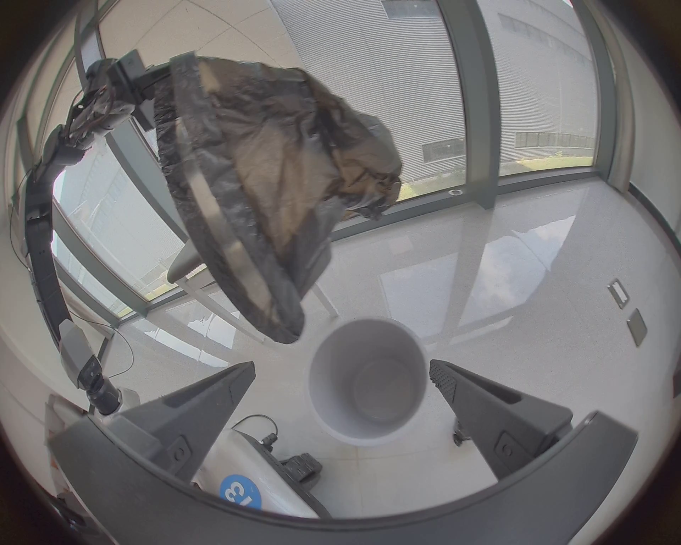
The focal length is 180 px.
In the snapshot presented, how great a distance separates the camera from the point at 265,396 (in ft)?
1.757

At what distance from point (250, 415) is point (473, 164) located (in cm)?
141.6

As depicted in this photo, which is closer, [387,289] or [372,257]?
[387,289]

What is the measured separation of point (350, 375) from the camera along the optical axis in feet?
1.510

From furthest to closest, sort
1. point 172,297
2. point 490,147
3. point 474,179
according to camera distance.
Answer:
point 172,297 → point 474,179 → point 490,147

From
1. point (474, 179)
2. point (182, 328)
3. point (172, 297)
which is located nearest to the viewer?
point (474, 179)

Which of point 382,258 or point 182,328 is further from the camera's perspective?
point 182,328

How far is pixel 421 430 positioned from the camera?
0.345 m

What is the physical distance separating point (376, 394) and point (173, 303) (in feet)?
5.500

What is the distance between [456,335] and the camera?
46.8 cm

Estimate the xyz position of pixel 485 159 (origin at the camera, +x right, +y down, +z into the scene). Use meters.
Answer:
(0.641, -0.499, 0.588)

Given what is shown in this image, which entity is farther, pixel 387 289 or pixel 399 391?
pixel 387 289

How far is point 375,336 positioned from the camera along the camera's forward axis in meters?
0.382

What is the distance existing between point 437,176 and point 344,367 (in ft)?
3.095

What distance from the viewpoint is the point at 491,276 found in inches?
20.91

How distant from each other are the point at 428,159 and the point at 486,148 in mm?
273

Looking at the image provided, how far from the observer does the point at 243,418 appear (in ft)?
1.626

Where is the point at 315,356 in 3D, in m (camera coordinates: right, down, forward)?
(-0.048, 0.164, 0.338)

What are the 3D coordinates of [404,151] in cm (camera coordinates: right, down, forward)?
(29.5, -55.2, 71.6)

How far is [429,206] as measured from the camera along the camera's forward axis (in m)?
0.818

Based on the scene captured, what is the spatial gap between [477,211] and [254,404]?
4.157ft

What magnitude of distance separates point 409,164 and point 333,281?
65.4 centimetres

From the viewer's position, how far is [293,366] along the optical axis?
58.3 cm
